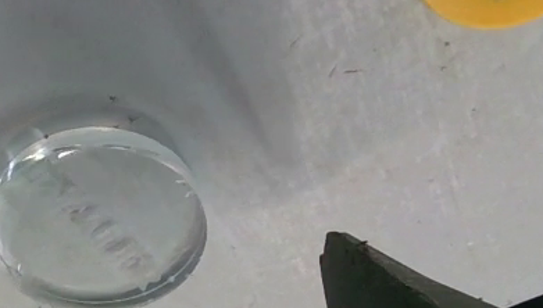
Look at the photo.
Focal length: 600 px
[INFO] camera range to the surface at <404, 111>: 0.16 m.
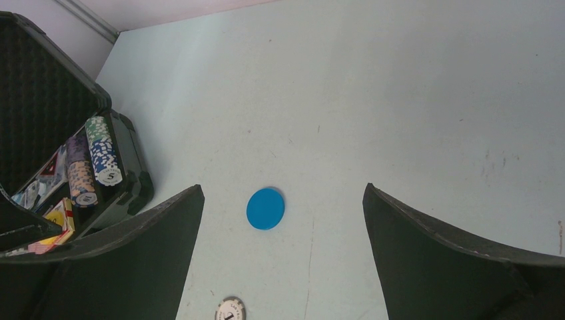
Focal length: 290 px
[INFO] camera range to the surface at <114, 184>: 0.43 m.
